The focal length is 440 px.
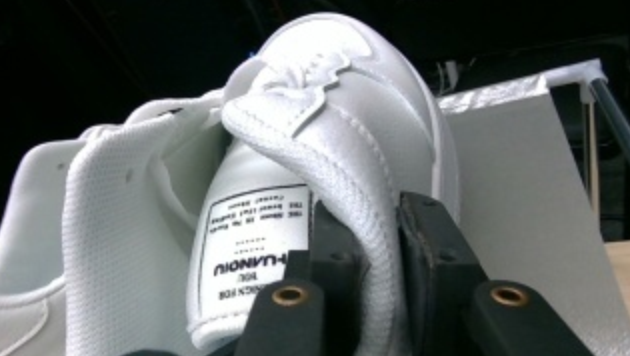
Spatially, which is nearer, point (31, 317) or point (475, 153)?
point (31, 317)

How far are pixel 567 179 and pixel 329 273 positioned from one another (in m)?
0.186

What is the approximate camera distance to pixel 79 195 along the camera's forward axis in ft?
0.304

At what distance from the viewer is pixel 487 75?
3.739 feet

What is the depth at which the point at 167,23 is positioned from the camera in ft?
5.161

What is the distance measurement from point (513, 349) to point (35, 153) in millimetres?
245

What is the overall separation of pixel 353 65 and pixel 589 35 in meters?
0.738

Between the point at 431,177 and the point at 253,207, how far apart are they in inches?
3.23

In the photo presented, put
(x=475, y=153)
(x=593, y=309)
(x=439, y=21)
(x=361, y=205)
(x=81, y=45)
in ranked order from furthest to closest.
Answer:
(x=81, y=45) → (x=439, y=21) → (x=475, y=153) → (x=593, y=309) → (x=361, y=205)

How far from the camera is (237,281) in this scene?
3.57 inches

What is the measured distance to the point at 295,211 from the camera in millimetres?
99

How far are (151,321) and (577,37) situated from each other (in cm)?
83.2

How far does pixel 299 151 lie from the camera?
0.317 ft

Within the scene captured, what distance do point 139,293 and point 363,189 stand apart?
54 millimetres

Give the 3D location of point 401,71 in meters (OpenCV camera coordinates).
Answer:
(0.034, -0.041, 0.169)

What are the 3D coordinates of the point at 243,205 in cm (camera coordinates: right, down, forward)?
(-1.7, 0.6, 10.3)

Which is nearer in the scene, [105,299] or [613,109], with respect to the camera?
[105,299]

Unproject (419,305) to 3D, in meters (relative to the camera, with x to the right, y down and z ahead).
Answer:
(0.019, 0.023, 0.078)

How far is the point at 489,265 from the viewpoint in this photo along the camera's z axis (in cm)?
18.8

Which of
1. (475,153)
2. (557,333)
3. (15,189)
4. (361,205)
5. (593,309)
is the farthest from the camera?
(475,153)

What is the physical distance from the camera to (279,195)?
102 millimetres

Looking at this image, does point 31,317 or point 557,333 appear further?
point 31,317

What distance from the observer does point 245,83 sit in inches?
5.90
